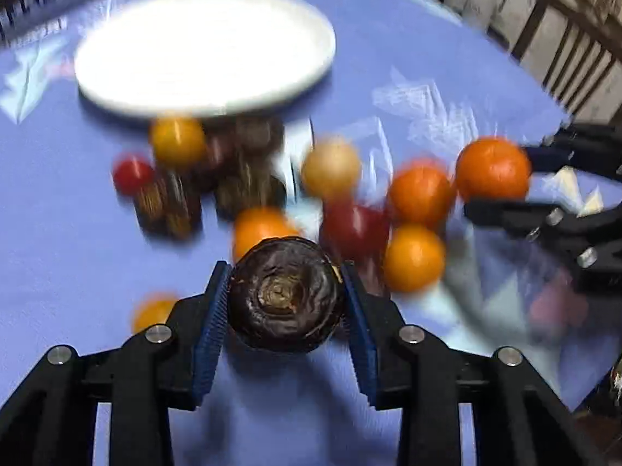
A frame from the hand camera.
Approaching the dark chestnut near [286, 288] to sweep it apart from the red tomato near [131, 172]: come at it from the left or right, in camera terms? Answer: left
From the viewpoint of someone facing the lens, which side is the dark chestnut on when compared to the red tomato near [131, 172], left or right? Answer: left
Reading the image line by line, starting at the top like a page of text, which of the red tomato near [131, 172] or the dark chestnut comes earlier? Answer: the red tomato
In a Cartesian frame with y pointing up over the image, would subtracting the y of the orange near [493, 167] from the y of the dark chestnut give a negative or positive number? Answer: negative
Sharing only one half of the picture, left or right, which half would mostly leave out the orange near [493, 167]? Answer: left
